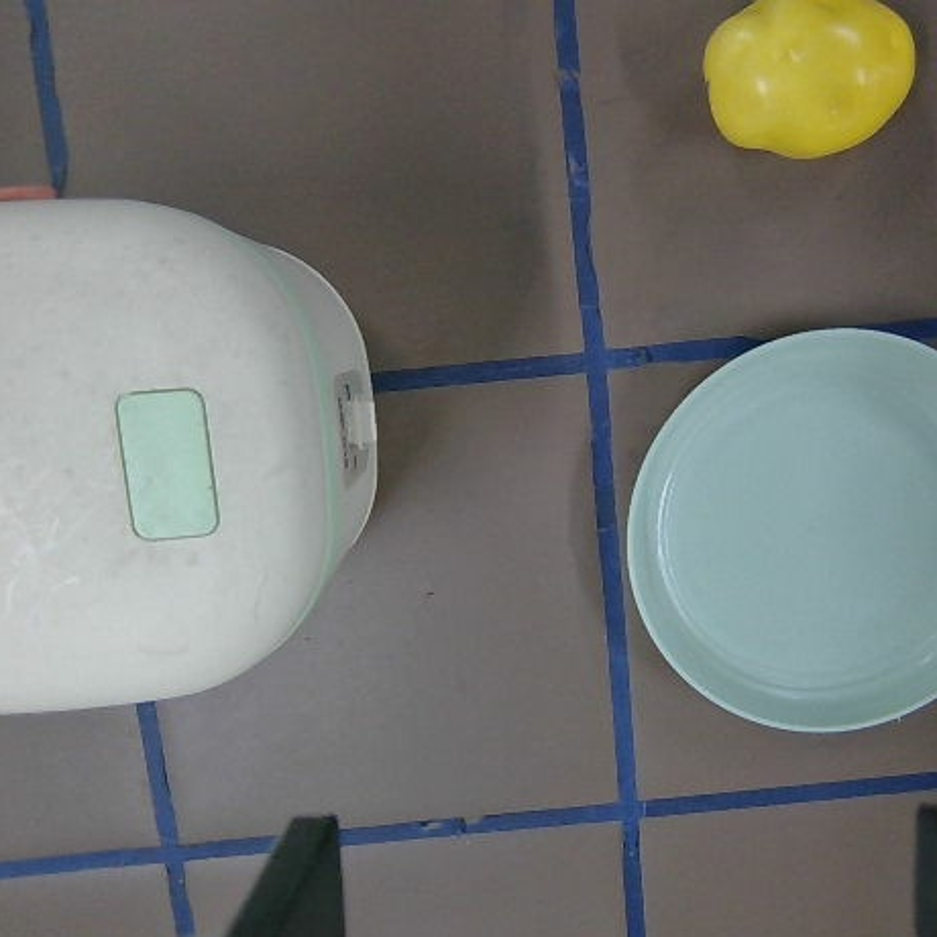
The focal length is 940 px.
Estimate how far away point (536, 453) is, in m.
0.475
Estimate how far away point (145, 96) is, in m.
0.442
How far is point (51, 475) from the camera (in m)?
0.284
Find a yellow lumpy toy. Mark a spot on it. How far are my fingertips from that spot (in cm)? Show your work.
Where the fingertips would meet: pixel (623, 836), depth ≈ 16.0 cm
Yellow lumpy toy: pixel (809, 72), depth ≈ 40.2 cm
Forward = object depth - fingertip depth = 40.2 - 16.0 = 24.2 cm
Right of the fingertips ≈ 9.6 cm
Down from the fingertips ≈ -23.5 cm
Straight-line distance = sqrt(forward^2 + right^2 + down^2) = sqrt(24.2^2 + 9.6^2 + (-23.5)^2) = 35.1 cm
